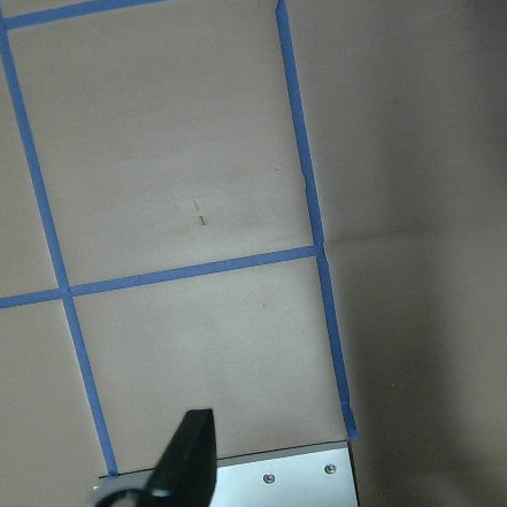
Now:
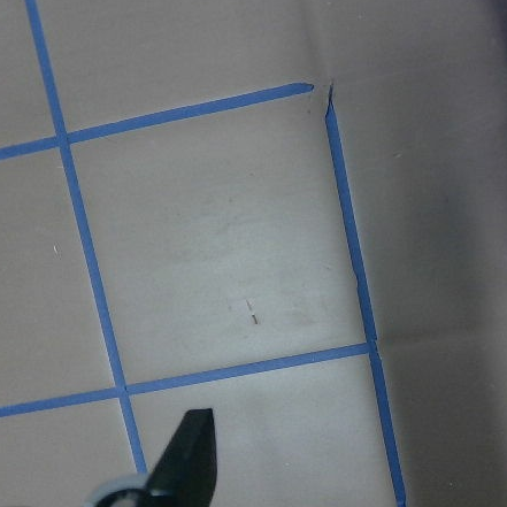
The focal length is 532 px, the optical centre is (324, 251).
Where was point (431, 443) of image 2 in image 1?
[375, 345]
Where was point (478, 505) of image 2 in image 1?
[419, 405]
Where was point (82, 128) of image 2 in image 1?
[19, 13]
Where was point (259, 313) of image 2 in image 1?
[206, 214]
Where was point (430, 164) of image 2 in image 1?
[381, 64]
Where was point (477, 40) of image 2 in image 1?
out of view
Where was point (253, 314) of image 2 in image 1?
[200, 215]
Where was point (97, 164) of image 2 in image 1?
[36, 53]
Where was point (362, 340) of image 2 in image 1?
[310, 243]
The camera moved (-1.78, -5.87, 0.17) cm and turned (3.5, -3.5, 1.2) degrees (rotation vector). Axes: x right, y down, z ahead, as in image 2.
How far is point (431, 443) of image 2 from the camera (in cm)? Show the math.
In image 1: (375, 345)
Lens distortion: small
With the camera's turn undone = (375, 345) rotated by (-3.5, 3.5, -1.2) degrees = (411, 378)
Parallax in y = 378 - 443 = -65 px
Pixels from centre = 378 - 251 = 127 px
Depth = (focal length * move down - pixels from centre * move ahead) / parallax = (532 * (-5.87) - 127 * 0.17) / (-65) = (-3122.84 - 21.59) / (-65) = -3144.43 / (-65) = 48.4 cm
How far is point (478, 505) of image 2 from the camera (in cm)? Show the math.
In image 1: (419, 405)
Lens distortion: small
With the camera's turn undone = (419, 405) rotated by (-3.5, 3.5, -1.2) degrees = (459, 441)
Parallax in y = 441 - 505 = -64 px
Pixels from centre = 441 - 251 = 190 px
Depth = (focal length * move down - pixels from centre * move ahead) / parallax = (532 * (-5.87) - 190 * 0.17) / (-64) = (-3122.84 - 32.3) / (-64) = -3155.14 / (-64) = 49.3 cm
